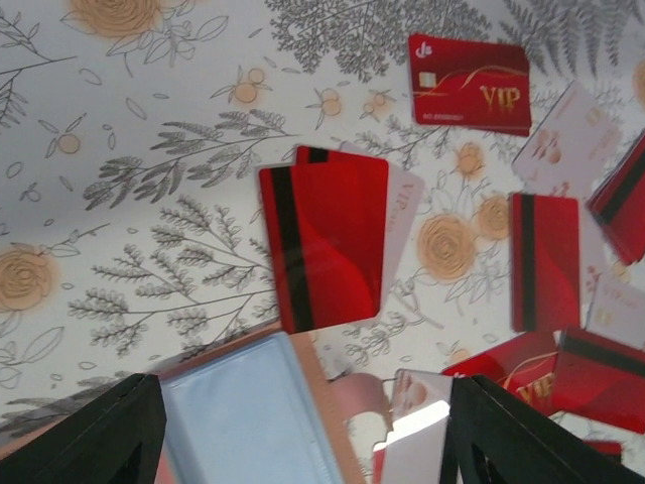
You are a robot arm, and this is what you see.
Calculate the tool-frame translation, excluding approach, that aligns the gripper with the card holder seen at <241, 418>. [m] Aligning the claw with the card holder seen at <241, 418> in gripper coordinates takes 0.031 metres to the left and 0.090 metres down.
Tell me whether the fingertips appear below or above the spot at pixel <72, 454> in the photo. The fingertips appear above the spot at pixel <72, 454> in the photo.
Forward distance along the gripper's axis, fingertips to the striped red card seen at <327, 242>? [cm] Roughly 13.7 centimetres ahead of the tips.
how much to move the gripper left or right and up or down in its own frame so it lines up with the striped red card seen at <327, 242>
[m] Shift 0.009 metres to the right and 0.027 metres down.
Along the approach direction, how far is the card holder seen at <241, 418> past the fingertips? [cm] About 7.8 centimetres, forward only.
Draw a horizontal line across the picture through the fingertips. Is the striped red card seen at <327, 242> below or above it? The striped red card seen at <327, 242> appears above the fingertips in the picture.
